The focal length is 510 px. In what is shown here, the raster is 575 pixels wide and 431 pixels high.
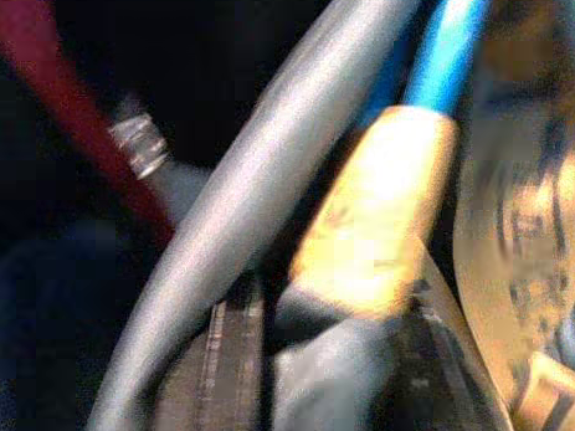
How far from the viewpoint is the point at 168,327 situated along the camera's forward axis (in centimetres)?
7.1

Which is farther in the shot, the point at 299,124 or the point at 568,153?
the point at 568,153

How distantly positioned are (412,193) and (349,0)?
1.26 inches

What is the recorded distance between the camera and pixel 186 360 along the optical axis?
0.071 metres

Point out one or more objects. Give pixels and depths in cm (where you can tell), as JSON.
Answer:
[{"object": "rail", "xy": [287, 172], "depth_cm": 7.5}, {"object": "hanger", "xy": [450, 34]}]

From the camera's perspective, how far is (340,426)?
2.67 inches

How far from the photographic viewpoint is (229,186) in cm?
7.5

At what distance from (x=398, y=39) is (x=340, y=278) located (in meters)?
0.041

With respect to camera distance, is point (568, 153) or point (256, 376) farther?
point (568, 153)

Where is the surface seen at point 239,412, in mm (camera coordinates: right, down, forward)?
(-6, 25, 64)

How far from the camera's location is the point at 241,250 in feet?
0.242

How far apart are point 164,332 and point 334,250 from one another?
0.028 metres

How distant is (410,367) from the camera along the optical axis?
0.223 ft

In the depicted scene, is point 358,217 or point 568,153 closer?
point 358,217

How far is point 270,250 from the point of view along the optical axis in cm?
7.8

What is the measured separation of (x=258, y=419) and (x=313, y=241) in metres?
0.027

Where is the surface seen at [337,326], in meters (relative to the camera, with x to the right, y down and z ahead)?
(0.007, 0.017, 0.076)

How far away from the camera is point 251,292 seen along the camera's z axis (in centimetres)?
7.8
